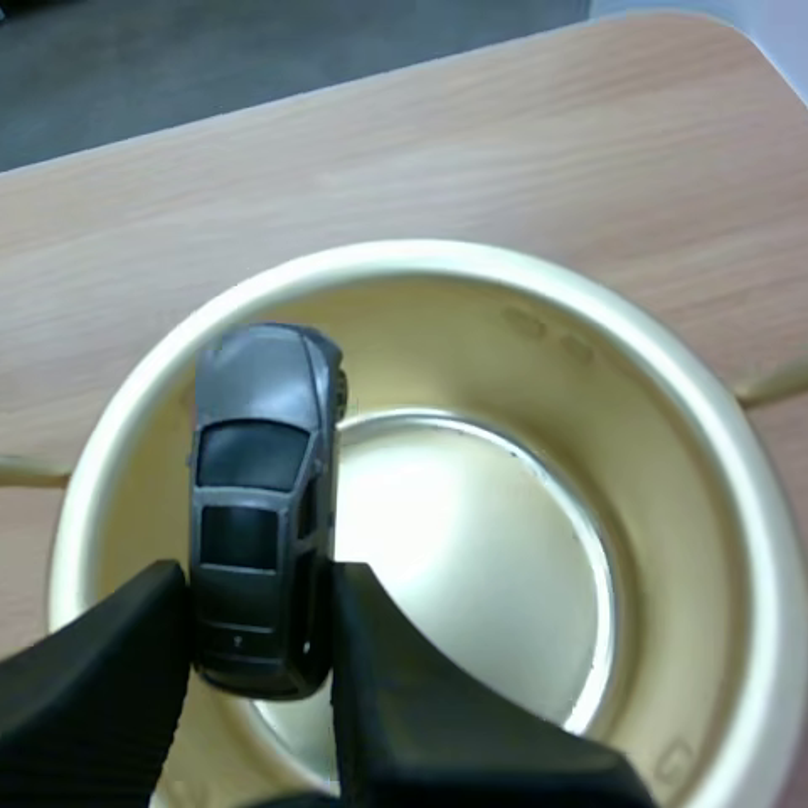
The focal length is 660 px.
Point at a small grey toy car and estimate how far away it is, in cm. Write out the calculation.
Location: (271, 388)
Edge pixels: (252, 696), (273, 324)
Size in pixels = √((273 − 252)² + (696 − 324)²) = 373 px
Actual size ≈ 6.5 cm
Distance = focal length × actual size / size in pixels = 660 × 6.5 / 373 = 11.5 cm
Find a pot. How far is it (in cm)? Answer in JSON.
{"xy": [559, 495], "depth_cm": 20.5}
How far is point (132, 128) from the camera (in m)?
1.447
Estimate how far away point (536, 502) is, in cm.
20.6
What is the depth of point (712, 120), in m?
0.276
